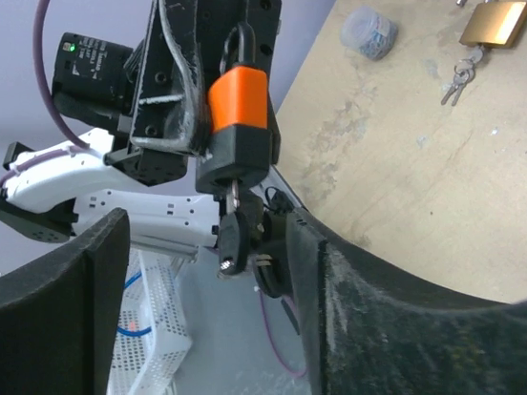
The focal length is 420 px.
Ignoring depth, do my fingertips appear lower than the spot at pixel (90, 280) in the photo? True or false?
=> False.
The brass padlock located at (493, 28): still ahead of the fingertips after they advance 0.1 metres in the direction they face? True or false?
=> True.
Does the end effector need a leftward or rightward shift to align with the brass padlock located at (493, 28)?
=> Right.
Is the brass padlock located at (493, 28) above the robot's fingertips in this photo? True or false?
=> True.
